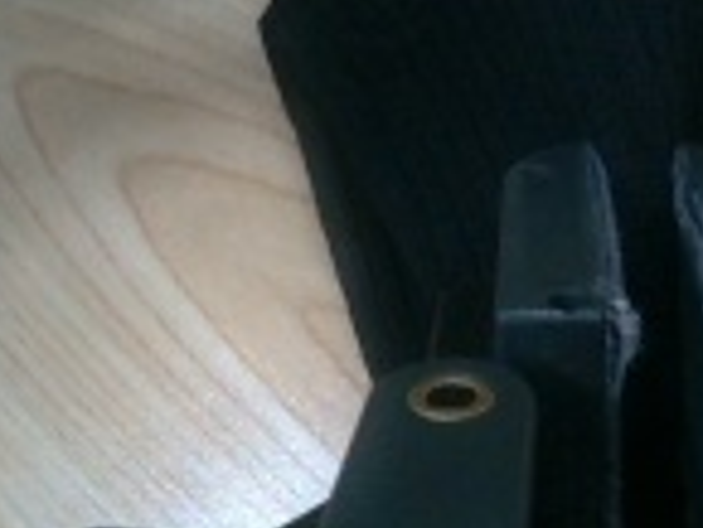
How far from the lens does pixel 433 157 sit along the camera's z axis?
121 millimetres

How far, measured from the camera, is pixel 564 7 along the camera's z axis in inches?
4.61

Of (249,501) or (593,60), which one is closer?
(593,60)

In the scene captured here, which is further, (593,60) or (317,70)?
(317,70)

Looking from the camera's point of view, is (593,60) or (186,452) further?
(186,452)

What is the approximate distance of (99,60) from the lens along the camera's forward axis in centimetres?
17.4

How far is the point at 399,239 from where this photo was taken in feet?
0.390

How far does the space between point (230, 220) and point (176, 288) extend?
12 millimetres

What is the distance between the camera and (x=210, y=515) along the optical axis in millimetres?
141

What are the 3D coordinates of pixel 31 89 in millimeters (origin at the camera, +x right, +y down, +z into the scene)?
(-50, -28, 178)

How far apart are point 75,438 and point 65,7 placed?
73mm

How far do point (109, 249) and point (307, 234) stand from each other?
31 millimetres

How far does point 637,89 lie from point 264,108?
0.217 ft

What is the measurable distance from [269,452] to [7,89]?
8.0 centimetres

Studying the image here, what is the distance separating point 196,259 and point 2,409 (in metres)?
0.034

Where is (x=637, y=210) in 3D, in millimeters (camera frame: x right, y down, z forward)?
(27, -5, 97)

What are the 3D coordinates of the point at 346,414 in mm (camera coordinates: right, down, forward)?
(0, 19, 137)

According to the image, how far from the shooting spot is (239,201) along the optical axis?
15.5 centimetres

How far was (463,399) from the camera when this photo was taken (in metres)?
0.072

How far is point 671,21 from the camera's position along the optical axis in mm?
111

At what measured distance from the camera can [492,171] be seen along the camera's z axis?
11.4cm
